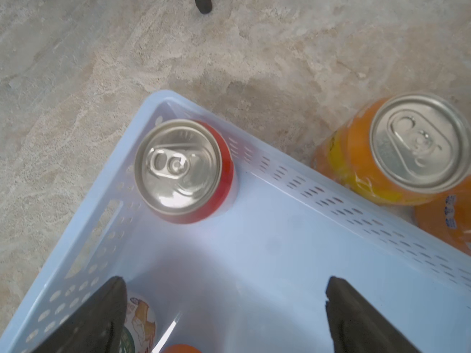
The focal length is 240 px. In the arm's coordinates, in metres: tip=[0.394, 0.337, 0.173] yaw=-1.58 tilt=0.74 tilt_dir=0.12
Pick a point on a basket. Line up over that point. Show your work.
Basket: at (229, 276)
Spot straight below the gripper: (242, 249)
Error right in the image ~ -0.013 m
Error up in the image ~ -0.023 m
Image right, in the arm's axes = (cos(yaw), sin(yaw)) = (cos(-1.58), sin(-1.58)) = (-0.009, -1.000)
Image up, in the arm's axes = (-sin(yaw), cos(yaw)) = (1.000, -0.009)
Move = error right * image right + error up * image up = -0.013 * (-0.009, -1.000) + (-0.023) * (1.000, -0.009) = (-0.023, 0.013) m
Goal = tip + move = (0.394, 0.337) + (-0.023, 0.013) = (0.371, 0.350) m
Distance to move = sqrt((-0.023)**2 + 0.013**2) = 0.026 m
Lined up to begin with (within 0.02 m)? 0.026 >= 0.02, so no
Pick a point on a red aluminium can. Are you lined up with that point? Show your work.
Red aluminium can: at (186, 181)
Spot straight below the gripper: (242, 249)
Error right in the image ~ -0.028 m
Error up in the image ~ 0.046 m
Image right, in the arm's axes = (cos(yaw), sin(yaw)) = (cos(-1.58), sin(-1.58)) = (-0.009, -1.000)
Image up, in the arm's axes = (-sin(yaw), cos(yaw)) = (1.000, -0.009)
Move = error right * image right + error up * image up = -0.028 * (-0.009, -1.000) + 0.046 * (1.000, -0.009) = (0.046, 0.028) m
Goal = tip + move = (0.394, 0.337) + (0.046, 0.028) = (0.440, 0.365) m
Distance to move = sqrt(0.046**2 + 0.028**2) = 0.054 m
Lined up (within 0.02 m)? 0.054 >= 0.02, so no
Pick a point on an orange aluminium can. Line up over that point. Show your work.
Orange aluminium can: at (399, 154)
Spot straight below the gripper: (242, 249)
Error right in the image ~ 0.093 m
Error up in the image ~ 0.060 m
Image right, in the arm's axes = (cos(yaw), sin(yaw)) = (cos(-1.58), sin(-1.58)) = (-0.009, -1.000)
Image up, in the arm's axes = (-sin(yaw), cos(yaw)) = (1.000, -0.009)
Move = error right * image right + error up * image up = 0.093 * (-0.009, -1.000) + 0.060 * (1.000, -0.009) = (0.059, -0.094) m
Goal = tip + move = (0.394, 0.337) + (0.059, -0.094) = (0.453, 0.243) m
Distance to move = sqrt(0.059**2 + (-0.094)**2) = 0.111 m
Lined up to begin with (within 0.02 m)? 0.111 >= 0.02, so no
